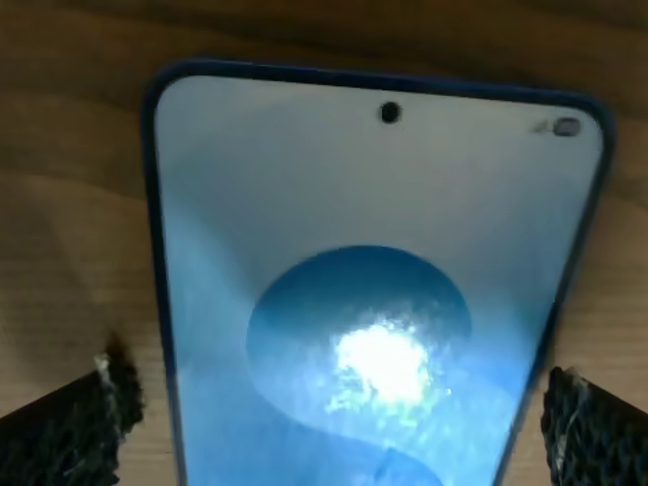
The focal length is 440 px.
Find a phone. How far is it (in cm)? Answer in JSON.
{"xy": [373, 201], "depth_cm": 7.4}
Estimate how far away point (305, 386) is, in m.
0.090
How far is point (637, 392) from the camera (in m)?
0.106
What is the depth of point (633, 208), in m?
0.086
